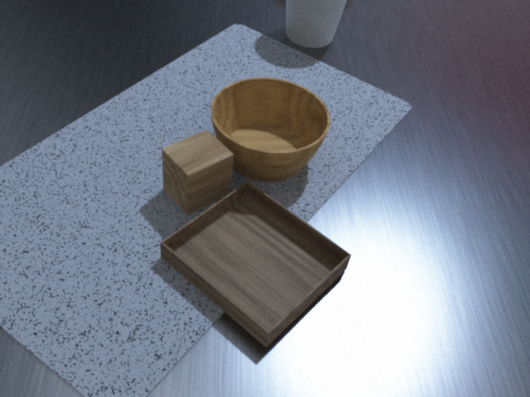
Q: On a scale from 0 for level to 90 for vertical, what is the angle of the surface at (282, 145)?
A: Approx. 0 deg
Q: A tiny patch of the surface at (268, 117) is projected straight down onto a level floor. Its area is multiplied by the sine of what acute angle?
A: Approx. 22 deg
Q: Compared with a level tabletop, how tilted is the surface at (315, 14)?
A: Approx. 83 deg
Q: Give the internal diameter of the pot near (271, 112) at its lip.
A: Approx. 9.9 centimetres
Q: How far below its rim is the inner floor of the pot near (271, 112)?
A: Approx. 4.3 centimetres
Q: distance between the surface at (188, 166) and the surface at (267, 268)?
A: Approx. 10.0 centimetres
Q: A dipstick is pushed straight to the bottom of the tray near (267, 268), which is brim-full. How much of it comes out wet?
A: Approx. 1.7 centimetres
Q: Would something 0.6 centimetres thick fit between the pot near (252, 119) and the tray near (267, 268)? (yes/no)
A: Yes
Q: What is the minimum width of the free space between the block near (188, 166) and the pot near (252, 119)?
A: Approx. 0.6 centimetres
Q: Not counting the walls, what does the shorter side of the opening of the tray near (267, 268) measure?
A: Approx. 9.3 centimetres
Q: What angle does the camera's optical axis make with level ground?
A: Approx. 46 deg
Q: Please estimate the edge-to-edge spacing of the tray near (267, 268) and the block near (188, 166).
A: Approx. 1.0 centimetres
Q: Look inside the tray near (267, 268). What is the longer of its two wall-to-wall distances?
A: Approx. 10.5 centimetres
